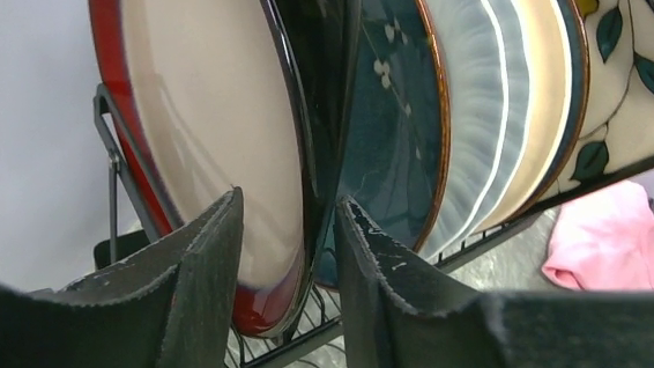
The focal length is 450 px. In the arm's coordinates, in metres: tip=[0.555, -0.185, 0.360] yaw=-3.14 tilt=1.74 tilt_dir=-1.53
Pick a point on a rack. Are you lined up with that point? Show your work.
Rack: at (252, 359)
Spot straight below the gripper: (287, 202)
Error right in the picture ≈ 0.001 m
Error up in the picture ≈ -0.010 m
Picture right, in the arm's axes = (cos(yaw), sin(yaw)) = (cos(-3.14), sin(-3.14)) = (-1.000, -0.002)
Picture up, in the arm's axes = (-sin(yaw), cos(yaw)) = (0.002, -1.000)
Move = error right × picture right + error up × picture up = 0.001 × (-1.000, -0.002) + (-0.010) × (0.002, -1.000) = (-0.001, 0.010) m
New position = tip + move = (0.555, -0.185) + (-0.001, 0.010) = (0.554, -0.175) m
Distance to move = √((-0.001)² + 0.010²) = 0.010 m
Lined up (within 0.02 m)? 0.010 < 0.02, so yes
